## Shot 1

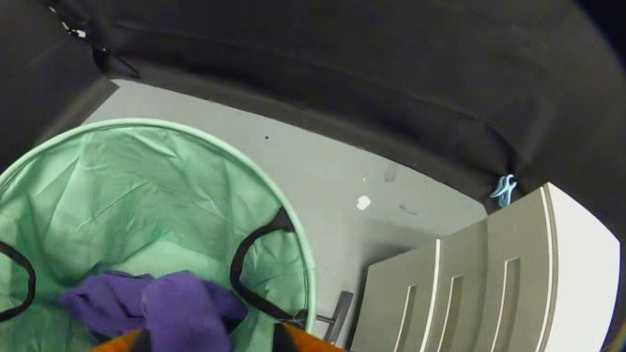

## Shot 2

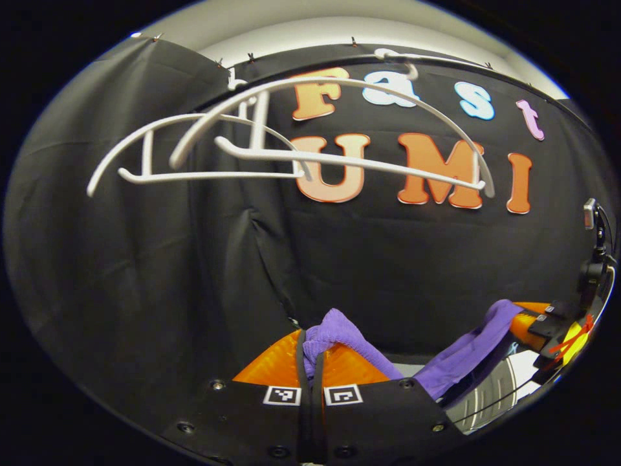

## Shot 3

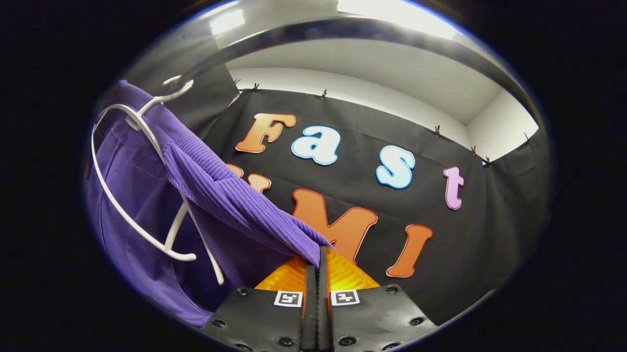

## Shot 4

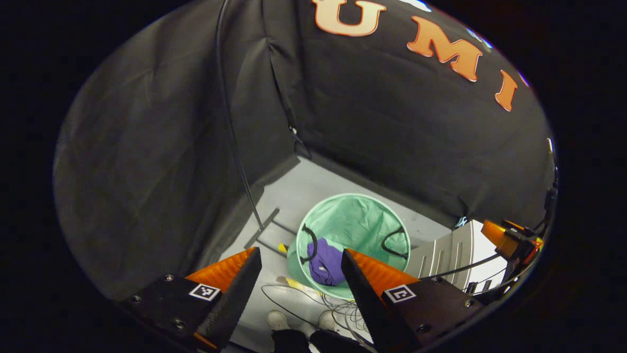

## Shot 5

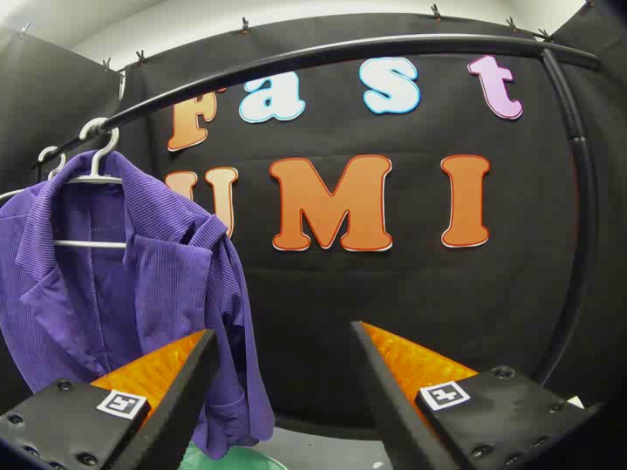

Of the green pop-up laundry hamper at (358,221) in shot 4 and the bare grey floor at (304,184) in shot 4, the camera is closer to the green pop-up laundry hamper.
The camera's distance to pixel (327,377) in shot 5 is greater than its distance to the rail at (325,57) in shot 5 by 80.8 cm.
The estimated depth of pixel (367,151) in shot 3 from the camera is 74.5 cm.
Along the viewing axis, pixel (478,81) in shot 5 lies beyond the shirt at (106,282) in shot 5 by 35.1 cm.
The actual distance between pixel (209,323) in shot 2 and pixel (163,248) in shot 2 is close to 36.6 cm.
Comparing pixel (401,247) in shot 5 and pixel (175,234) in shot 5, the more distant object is pixel (401,247) in shot 5.
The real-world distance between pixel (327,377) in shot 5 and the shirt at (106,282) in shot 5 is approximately 92.0 cm.
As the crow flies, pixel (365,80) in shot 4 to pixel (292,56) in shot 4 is 41.3 cm.
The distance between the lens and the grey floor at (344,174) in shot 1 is 97.8 cm.
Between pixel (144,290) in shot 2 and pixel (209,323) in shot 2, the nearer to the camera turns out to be pixel (144,290) in shot 2.
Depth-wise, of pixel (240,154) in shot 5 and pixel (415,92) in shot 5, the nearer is pixel (415,92) in shot 5.
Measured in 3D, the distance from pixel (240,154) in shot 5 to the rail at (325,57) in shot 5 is 81.5 cm.
